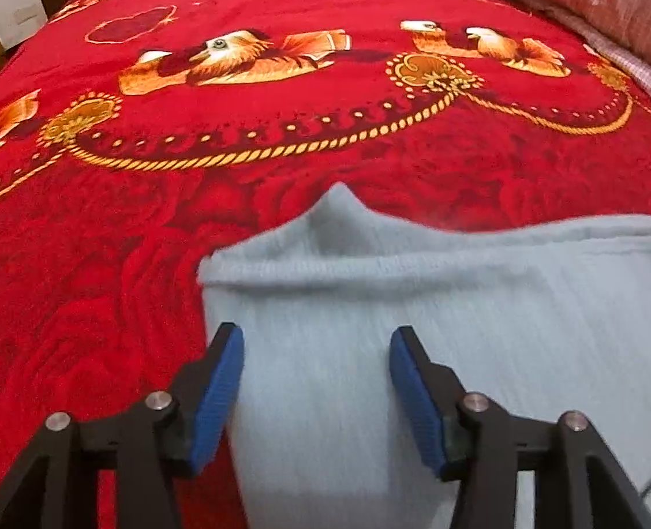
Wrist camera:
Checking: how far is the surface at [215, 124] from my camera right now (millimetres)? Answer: 205 millimetres
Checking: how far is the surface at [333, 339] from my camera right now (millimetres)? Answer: 125 millimetres
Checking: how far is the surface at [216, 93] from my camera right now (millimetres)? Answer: 225 millimetres
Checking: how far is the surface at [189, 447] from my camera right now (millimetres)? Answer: 67 millimetres
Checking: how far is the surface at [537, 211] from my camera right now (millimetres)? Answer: 174 millimetres
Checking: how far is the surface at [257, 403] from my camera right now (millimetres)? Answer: 112 millimetres
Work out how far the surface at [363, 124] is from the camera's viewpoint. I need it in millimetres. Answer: 206 millimetres
